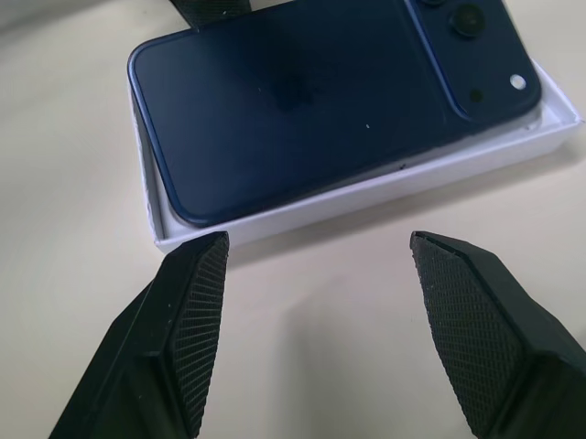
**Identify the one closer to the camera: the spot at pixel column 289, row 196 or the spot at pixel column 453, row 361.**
The spot at pixel column 453, row 361

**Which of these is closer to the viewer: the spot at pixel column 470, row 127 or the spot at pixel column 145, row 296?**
The spot at pixel column 145, row 296

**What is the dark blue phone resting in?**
A shallow white box

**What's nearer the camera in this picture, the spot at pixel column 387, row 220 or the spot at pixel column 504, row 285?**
The spot at pixel column 504, row 285

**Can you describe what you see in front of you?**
A dark blue smartphone lies with its back facing up in a shallow white box on a plain, pale surface. Two black, ridged gripper fingers reach in from the bottom of the view, and another dark object pokes in at the top edge. The gripper fingers are apart, with nothing held between them.

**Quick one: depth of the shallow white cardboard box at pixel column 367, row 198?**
14.4 centimetres

